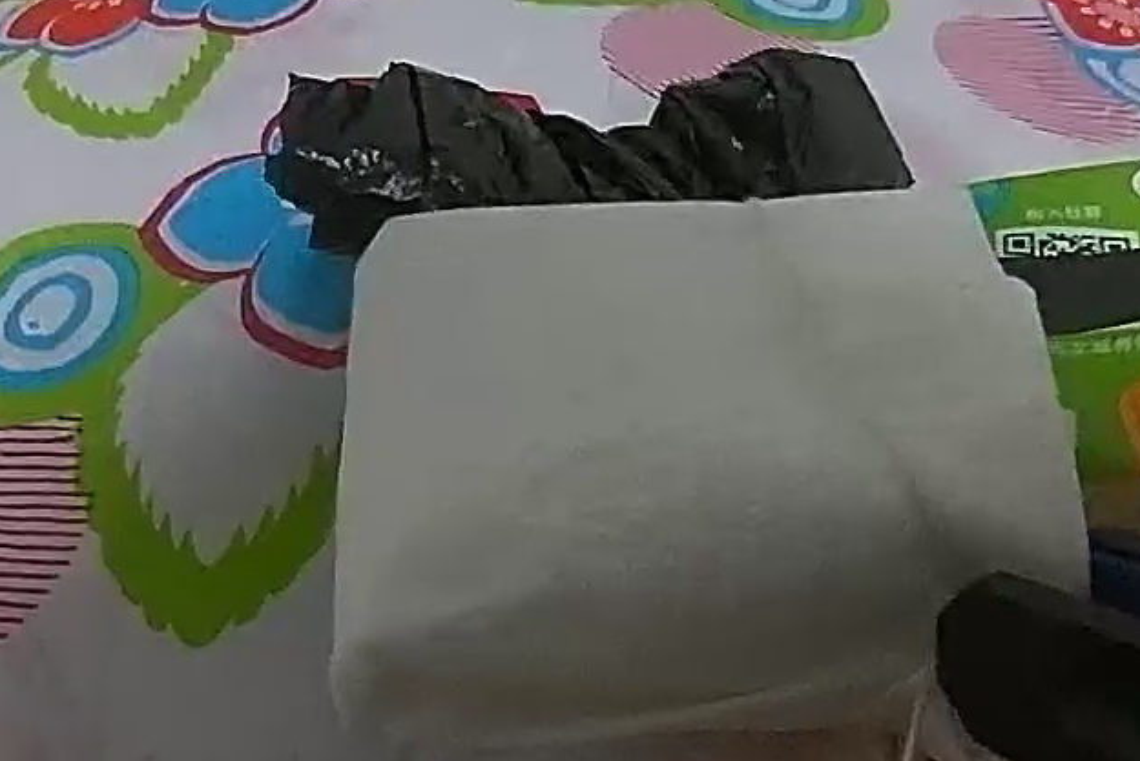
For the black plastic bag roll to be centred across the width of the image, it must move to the left.
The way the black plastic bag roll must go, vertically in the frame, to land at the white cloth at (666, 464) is down.
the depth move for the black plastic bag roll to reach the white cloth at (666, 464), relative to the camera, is closer
